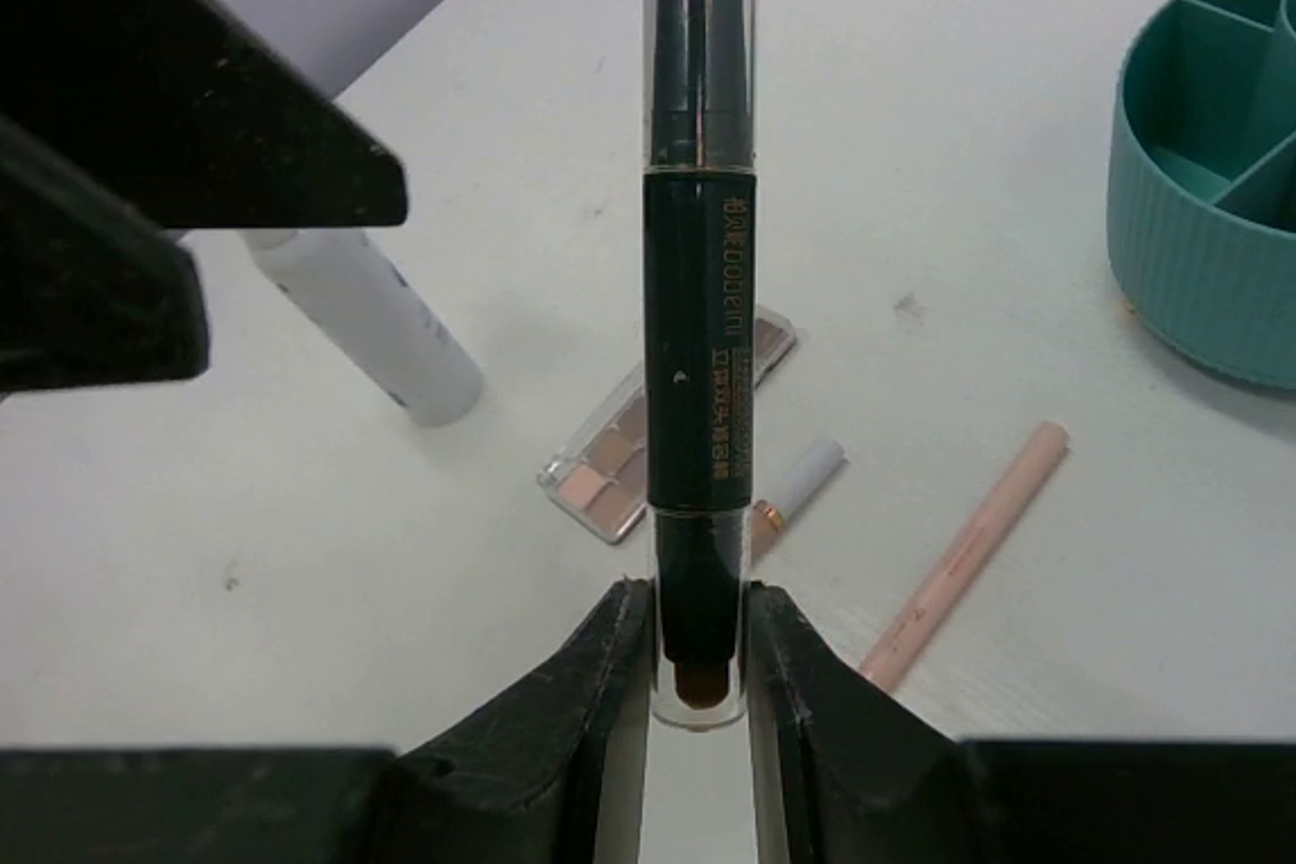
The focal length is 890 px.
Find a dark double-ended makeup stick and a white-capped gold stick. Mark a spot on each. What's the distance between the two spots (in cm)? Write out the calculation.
Dark double-ended makeup stick: pixel (704, 277), depth ≈ 12.6 cm
White-capped gold stick: pixel (797, 482), depth ≈ 37.3 cm
Difference across the image ≈ 5.1 cm
Depth difference = 37.3 - 12.6 = 24.7 cm
Distance = √(difference across the image² + depth difference²) = √(5.1² + 24.7²) = 25.2 cm
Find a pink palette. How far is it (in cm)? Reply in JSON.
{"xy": [600, 478], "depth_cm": 40.2}
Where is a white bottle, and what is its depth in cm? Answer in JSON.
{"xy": [353, 310], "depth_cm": 38.3}
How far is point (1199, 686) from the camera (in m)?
0.29
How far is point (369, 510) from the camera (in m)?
0.44
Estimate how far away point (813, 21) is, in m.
0.53
